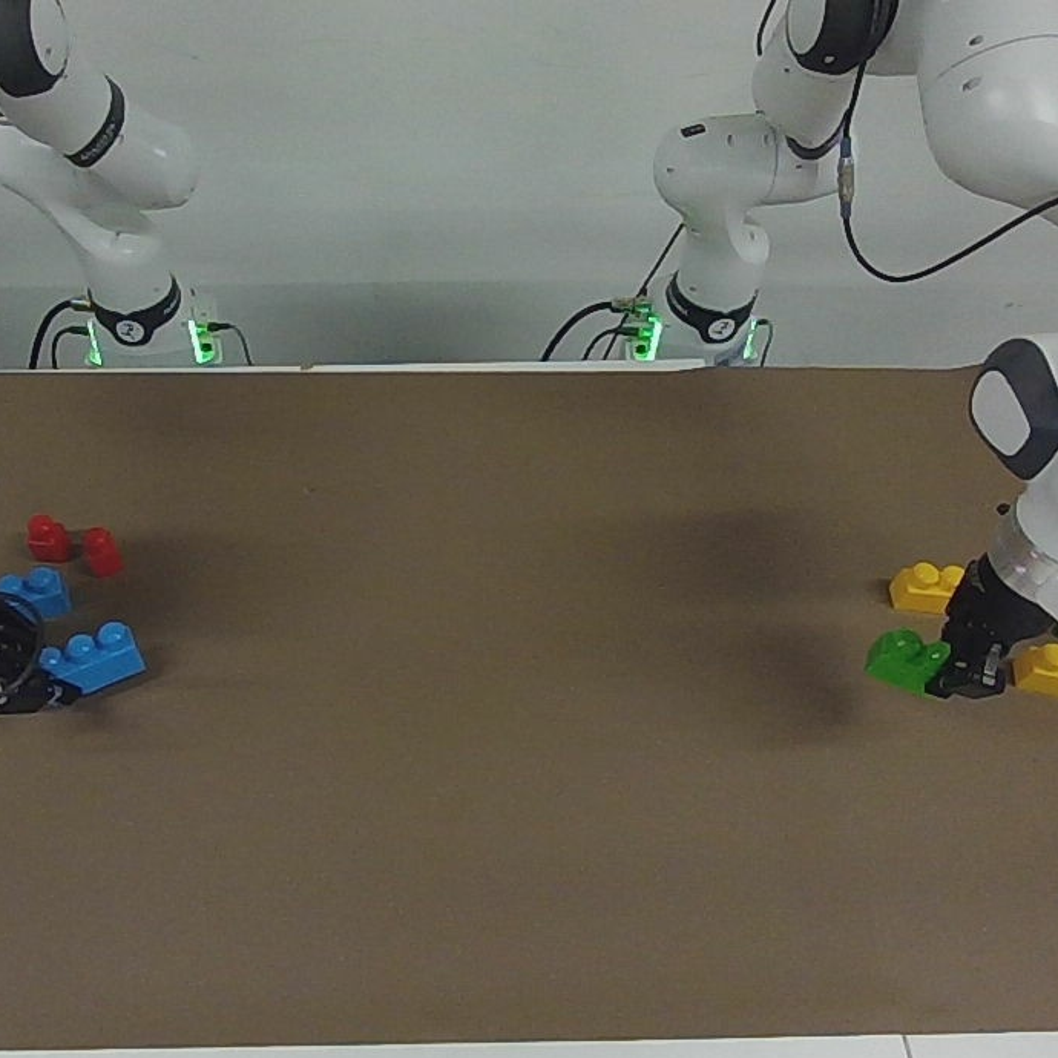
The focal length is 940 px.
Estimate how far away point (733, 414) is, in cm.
120.4
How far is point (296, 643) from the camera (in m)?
1.008
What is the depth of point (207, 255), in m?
1.830
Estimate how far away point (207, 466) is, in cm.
114.5
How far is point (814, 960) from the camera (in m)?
0.826
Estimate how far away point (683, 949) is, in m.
0.832
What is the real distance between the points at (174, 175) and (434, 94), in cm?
66.3
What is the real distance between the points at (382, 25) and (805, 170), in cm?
75.1
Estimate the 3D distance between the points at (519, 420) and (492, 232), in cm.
76.1
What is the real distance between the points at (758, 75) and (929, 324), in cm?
124.9
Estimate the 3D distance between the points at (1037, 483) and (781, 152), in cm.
59.6
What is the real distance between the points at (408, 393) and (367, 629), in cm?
35.8
